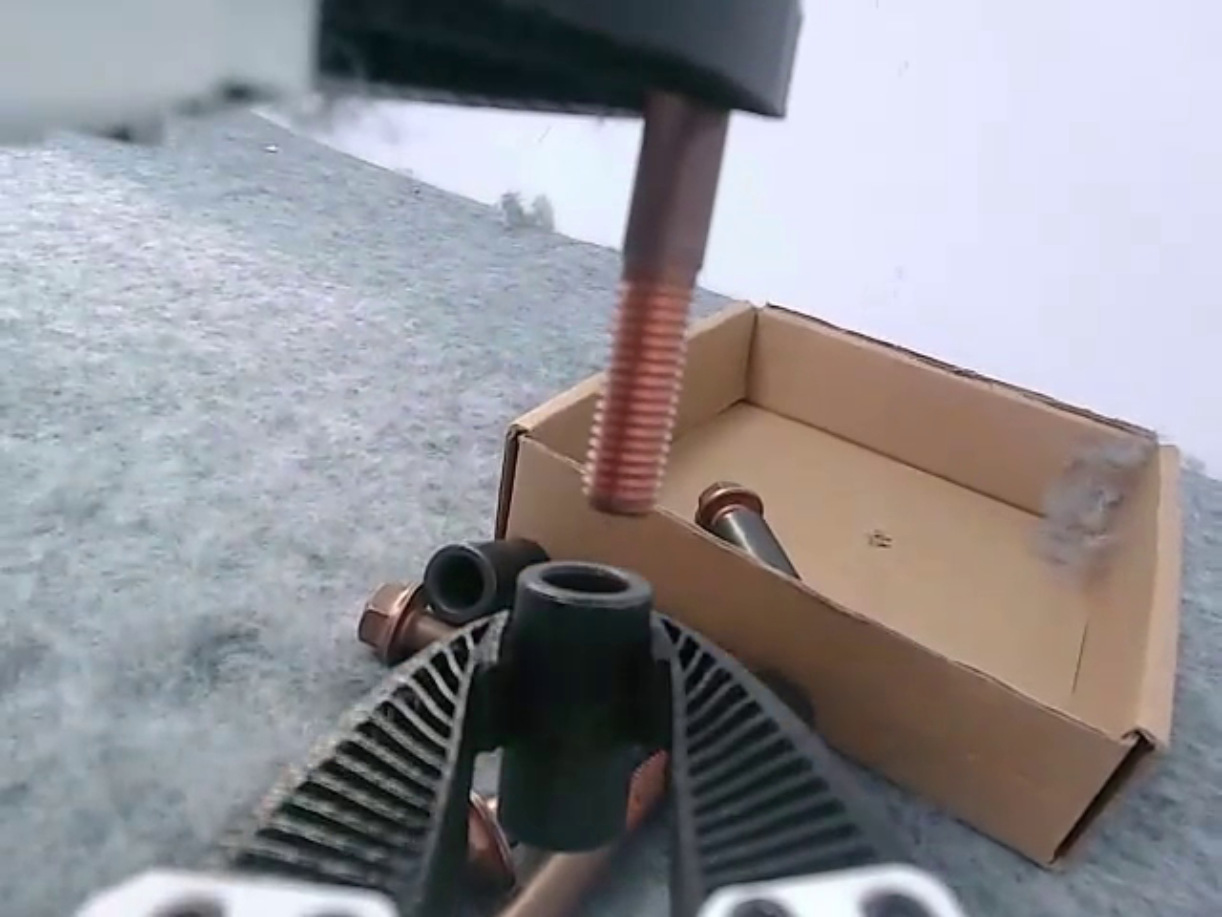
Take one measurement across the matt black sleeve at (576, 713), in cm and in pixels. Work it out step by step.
Real size ≈ 3.9 cm
Edge pixels: (545, 847), (611, 568)
Size in the image = √((611 − 545)² + (847 − 568)²) = 287 px
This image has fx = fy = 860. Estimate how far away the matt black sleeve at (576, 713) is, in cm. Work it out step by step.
Distance from the camera = focal length × real size / size in the image = 860 × 3.9 / 287 = 11.7 cm
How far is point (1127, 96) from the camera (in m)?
0.347
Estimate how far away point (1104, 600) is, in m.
0.248
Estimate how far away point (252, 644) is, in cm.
19.3
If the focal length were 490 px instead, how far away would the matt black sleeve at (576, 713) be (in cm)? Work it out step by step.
Distance from the camera = focal length × real size / size in the image = 490 × 3.9 / 287 = 6.7 cm
